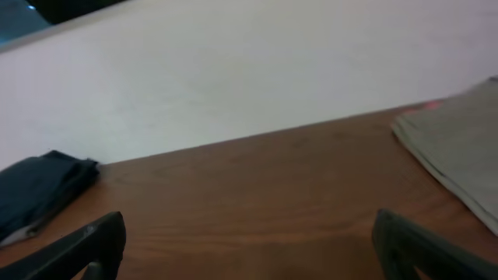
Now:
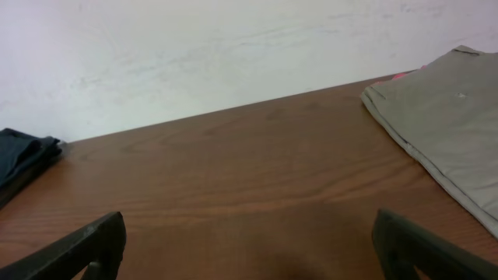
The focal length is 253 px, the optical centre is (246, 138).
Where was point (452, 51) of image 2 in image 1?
[489, 80]
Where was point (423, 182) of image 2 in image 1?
[465, 220]
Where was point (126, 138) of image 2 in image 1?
[158, 161]
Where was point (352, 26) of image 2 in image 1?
[380, 56]
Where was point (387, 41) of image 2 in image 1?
[417, 69]
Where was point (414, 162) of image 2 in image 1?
[452, 196]
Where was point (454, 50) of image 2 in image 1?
[491, 79]
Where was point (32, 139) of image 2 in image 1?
[74, 161]
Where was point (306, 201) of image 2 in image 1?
[337, 234]
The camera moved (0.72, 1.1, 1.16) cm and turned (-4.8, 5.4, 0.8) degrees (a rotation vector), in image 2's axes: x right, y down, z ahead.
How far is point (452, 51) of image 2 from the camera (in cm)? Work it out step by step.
Match in image 1: (489, 80)
Lens distortion: small
Without the rotation = (489, 80) rotated by (4.8, -5.4, -0.8) degrees = (451, 60)
Disparity in y = 60 - 51 = 9 px, too small to triangulate
Depth by eye: about 47.7 cm
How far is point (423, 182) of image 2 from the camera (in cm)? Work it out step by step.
Match in image 1: (465, 220)
Lens distortion: small
Without the rotation = (465, 220) rotated by (4.8, -5.4, -0.8) degrees = (423, 190)
Disparity in y = 190 - 182 = 8 px, too small to triangulate
Depth by eye: about 30.1 cm
